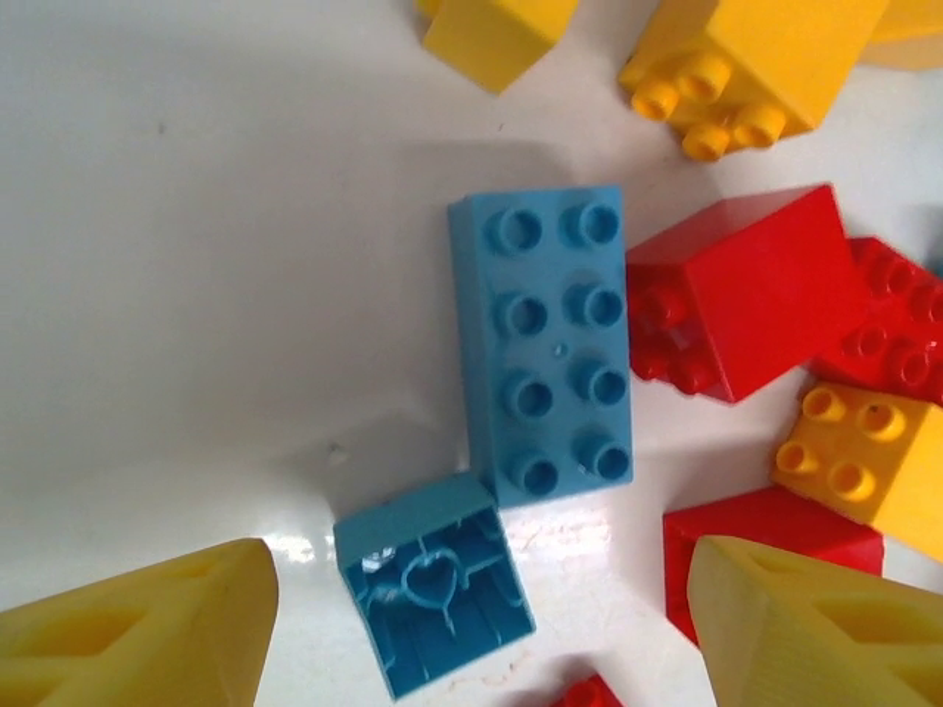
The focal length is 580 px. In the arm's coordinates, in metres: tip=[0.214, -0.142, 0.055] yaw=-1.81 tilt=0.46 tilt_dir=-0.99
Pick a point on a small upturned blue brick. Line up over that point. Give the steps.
Small upturned blue brick: pixel (432, 601)
Going straight down, the gripper lands at: (444, 515)
Gap right in the picture ~ -0.003 m
Gap up in the picture ~ -0.019 m
Picture right, in the arm's axes = (cos(yaw), sin(yaw)) = (cos(-1.81), sin(-1.81)) = (-0.237, -0.972)
Picture up, in the arm's axes = (-sin(yaw), cos(yaw)) = (0.972, -0.237)
Move = gap right * picture right + gap up * picture up = -0.003 * (-0.237, -0.972) + (-0.019) * (0.972, -0.237) = (-0.018, 0.007) m
Goal = tip + move = (0.214, -0.142) + (-0.018, 0.007) = (0.196, -0.135) m
Distance to move = sqrt((-0.018)**2 + 0.007**2) = 0.019 m
Already lined up (within 0.02 m)? 0.019 < 0.02, so yes
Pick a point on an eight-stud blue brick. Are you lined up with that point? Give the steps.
Eight-stud blue brick: pixel (542, 346)
Going straight down, the gripper lands at: (444, 515)
Gap right in the picture ~ 0.020 m
Gap up in the picture ~ 0.034 m
Picture right, in the arm's axes = (cos(yaw), sin(yaw)) = (cos(-1.81), sin(-1.81)) = (-0.237, -0.972)
Picture up, in the arm's axes = (-sin(yaw), cos(yaw)) = (0.972, -0.237)
Move = gap right * picture right + gap up * picture up = 0.020 * (-0.237, -0.972) + 0.034 * (0.972, -0.237) = (0.028, -0.027) m
Goal = tip + move = (0.214, -0.142) + (0.028, -0.027) = (0.242, -0.169) m
Distance to move = sqrt(0.028**2 + (-0.027)**2) = 0.039 m
Lined up (within 0.02 m)? 0.039 >= 0.02, so no
